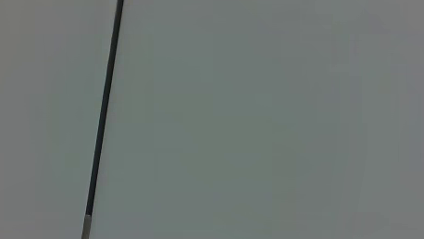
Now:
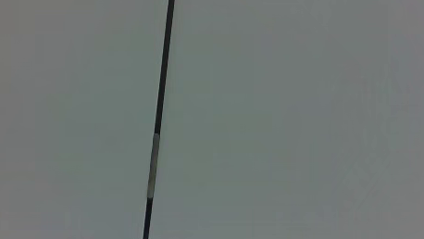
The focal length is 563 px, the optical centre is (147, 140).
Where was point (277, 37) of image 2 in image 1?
[218, 121]
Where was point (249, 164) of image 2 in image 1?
out of view
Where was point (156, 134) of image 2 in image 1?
[88, 215]
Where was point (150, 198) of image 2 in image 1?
out of view
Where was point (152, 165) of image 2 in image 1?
out of view
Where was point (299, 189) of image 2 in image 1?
out of view
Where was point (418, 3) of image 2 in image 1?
[357, 95]
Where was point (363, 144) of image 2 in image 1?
[301, 236]
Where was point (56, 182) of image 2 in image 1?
out of view
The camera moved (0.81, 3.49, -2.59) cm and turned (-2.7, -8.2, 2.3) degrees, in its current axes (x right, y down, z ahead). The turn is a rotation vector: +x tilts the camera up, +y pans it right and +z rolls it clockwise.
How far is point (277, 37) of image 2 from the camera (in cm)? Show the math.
In image 1: (218, 121)
Lens distortion: small
Corrected for the turn = (218, 121) rotated by (2.7, 8.2, -2.3) degrees = (301, 89)
Parallax in y = 89 - 37 = 52 px
Pixels from centre = 89 - 140 = -51 px
Depth = (focal length * move down - pixels from centre * move ahead) / parallax = (563 * 3.49 - (-51) * (-2.59)) / 52 = (1964.87 - 132.09) / 52 = 1832.78 / 52 = 35.2 cm
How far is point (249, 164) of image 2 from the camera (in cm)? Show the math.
In image 1: out of view, so can't triangulate
Depth: about 35.8 cm
